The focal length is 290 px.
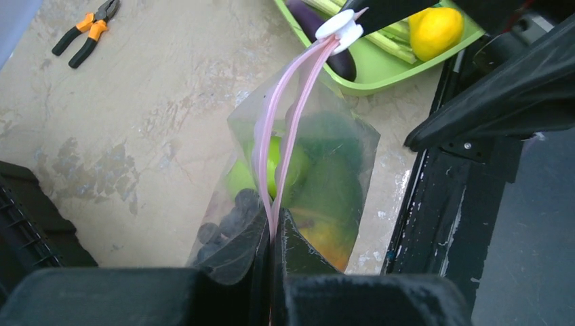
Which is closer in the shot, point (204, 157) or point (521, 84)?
point (521, 84)

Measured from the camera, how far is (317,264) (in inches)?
3.16

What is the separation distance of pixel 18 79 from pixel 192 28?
31.1 centimetres

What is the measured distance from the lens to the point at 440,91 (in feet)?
1.484

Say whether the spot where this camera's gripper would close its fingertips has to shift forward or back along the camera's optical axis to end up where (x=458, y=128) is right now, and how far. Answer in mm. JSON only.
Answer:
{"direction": "back", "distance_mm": 33}

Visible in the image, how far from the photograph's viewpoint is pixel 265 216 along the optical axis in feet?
0.408

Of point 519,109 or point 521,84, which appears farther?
point 519,109

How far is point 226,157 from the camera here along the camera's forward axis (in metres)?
0.448

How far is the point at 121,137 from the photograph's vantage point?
46.3 cm

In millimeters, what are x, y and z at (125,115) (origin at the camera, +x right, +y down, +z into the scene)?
(-269, -80, 471)

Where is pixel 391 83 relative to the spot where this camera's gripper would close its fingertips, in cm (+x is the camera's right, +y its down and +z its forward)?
(13.7, -12.9, 22.9)

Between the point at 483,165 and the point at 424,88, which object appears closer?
the point at 483,165

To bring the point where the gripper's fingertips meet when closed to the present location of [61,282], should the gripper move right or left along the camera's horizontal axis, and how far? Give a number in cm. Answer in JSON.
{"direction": "left", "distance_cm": 1.8}

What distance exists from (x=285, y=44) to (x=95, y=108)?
32.8 cm

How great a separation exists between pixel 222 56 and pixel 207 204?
0.244m

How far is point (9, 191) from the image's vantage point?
0.345 meters

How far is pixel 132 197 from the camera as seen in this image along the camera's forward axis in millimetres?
442

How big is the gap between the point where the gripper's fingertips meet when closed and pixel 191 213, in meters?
0.321

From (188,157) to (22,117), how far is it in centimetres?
29.8

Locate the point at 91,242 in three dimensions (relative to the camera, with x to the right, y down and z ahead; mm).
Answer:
(-297, 116, 431)

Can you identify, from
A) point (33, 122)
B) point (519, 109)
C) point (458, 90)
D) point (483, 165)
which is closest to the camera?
point (519, 109)

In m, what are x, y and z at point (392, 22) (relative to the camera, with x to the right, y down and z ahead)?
(0.054, -0.075, 0.154)

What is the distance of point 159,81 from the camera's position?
0.480m

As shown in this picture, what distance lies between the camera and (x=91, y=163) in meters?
0.457

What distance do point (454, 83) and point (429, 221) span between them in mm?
218

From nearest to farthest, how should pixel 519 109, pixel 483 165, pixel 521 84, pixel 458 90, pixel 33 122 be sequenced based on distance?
pixel 521 84, pixel 519 109, pixel 483 165, pixel 458 90, pixel 33 122

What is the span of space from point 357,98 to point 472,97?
36.0cm
